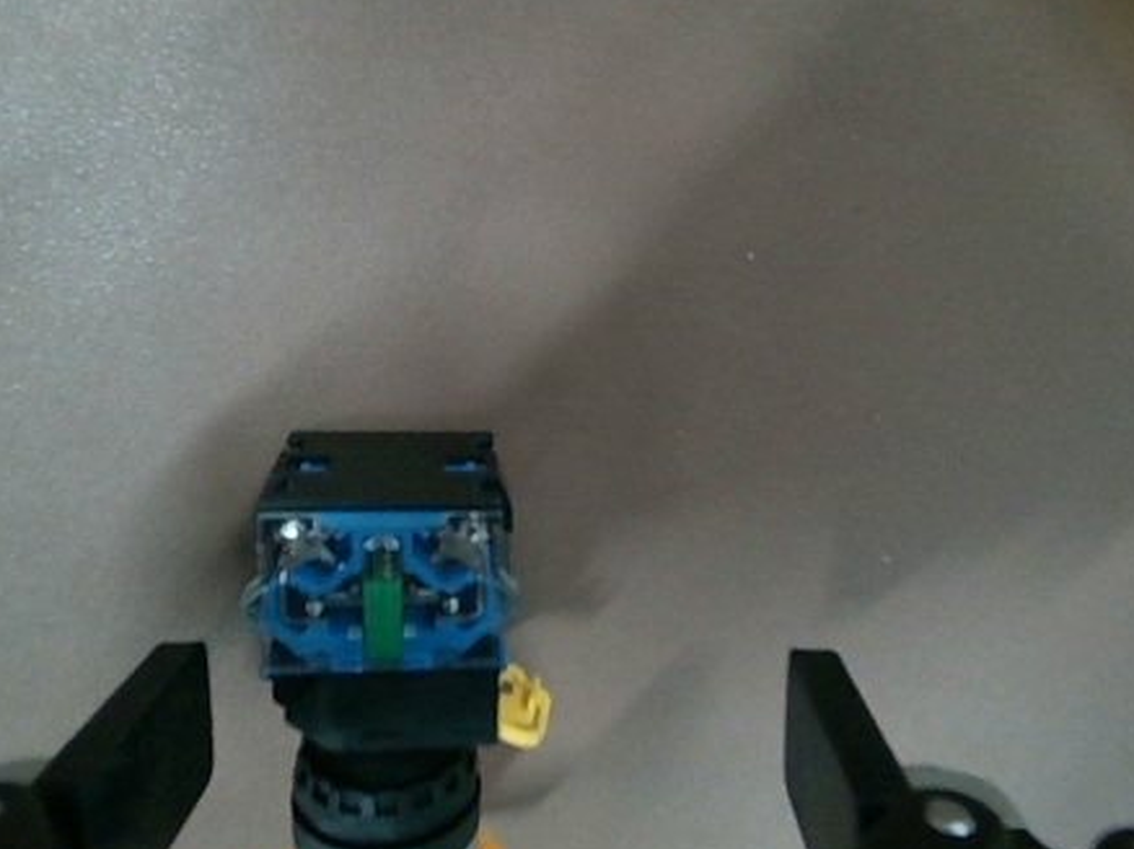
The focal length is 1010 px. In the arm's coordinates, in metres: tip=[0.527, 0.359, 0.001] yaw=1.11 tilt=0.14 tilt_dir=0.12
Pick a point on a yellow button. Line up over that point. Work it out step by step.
Yellow button: at (379, 682)
Spot straight below the gripper: (510, 674)
Gap right in the picture ≈ -0.018 m
Gap up in the picture ≈ 0.014 m
Picture right, in the arm's axes = (cos(yaw), sin(yaw)) = (cos(1.11), sin(1.11)) = (0.445, 0.896)
Picture up, in the arm's axes = (-sin(yaw), cos(yaw)) = (-0.896, 0.445)
Move = gap right · picture right + gap up · picture up = -0.018 · (0.445, 0.896) + 0.014 · (-0.896, 0.445) = (-0.021, -0.010) m
Target = tip + move = (0.527, 0.359) + (-0.021, -0.010) = (0.506, 0.349) m
Distance to move = √((-0.021)² + (-0.010)²) = 0.023 m
Already lined up (within 0.02 m)? 0.023 ≥ 0.02, so no
